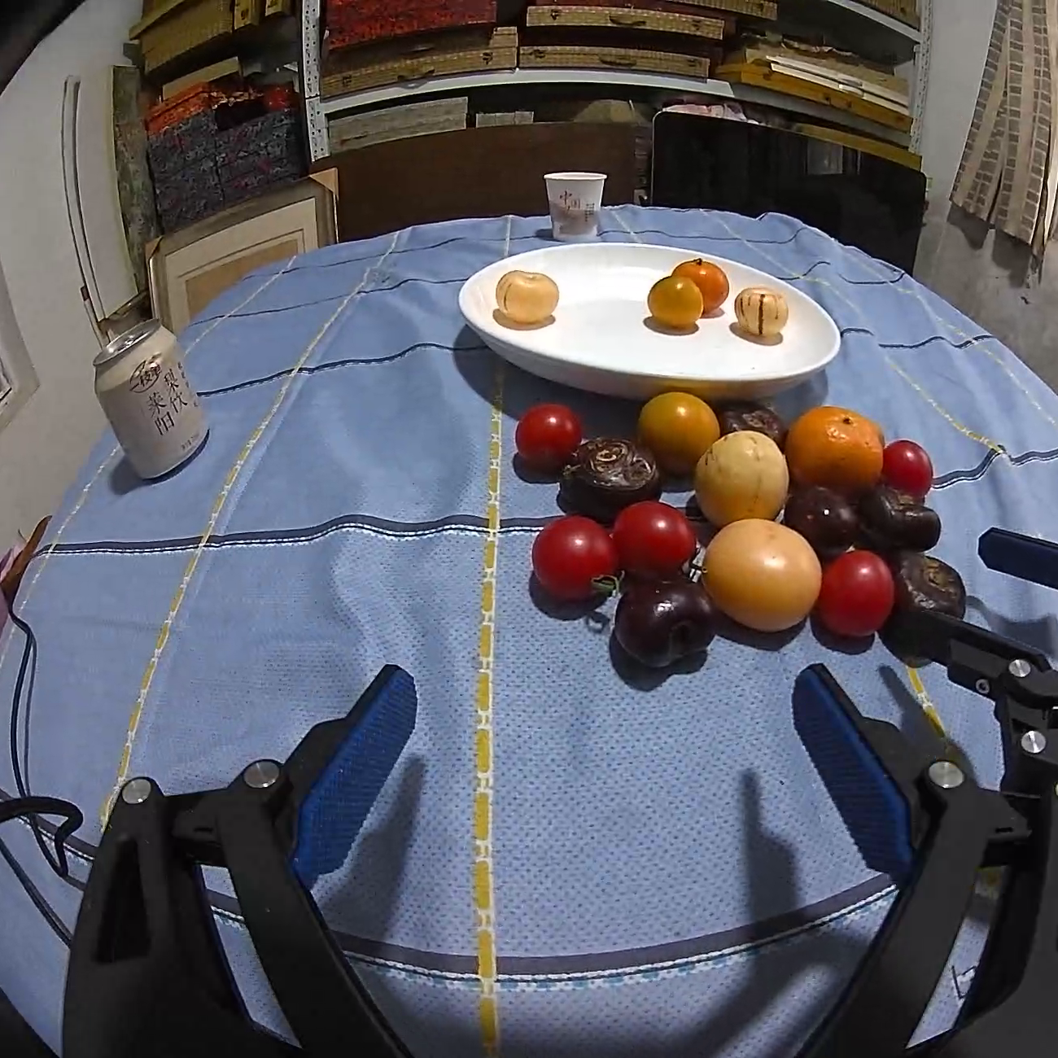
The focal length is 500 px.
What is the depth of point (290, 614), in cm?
16.9
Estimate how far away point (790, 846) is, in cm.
11.9
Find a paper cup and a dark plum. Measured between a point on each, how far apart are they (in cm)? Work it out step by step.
Paper cup: pixel (576, 204), depth ≈ 48.4 cm
Dark plum: pixel (664, 623), depth ≈ 15.1 cm
Difference across the image ≈ 41.0 cm
Depth difference = 48.4 − 15.1 = 33.3 cm
Total distance = √(difference across the image² + depth difference²) = √(41.0² + 33.3²) = 52.8 cm
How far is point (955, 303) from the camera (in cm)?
129.7
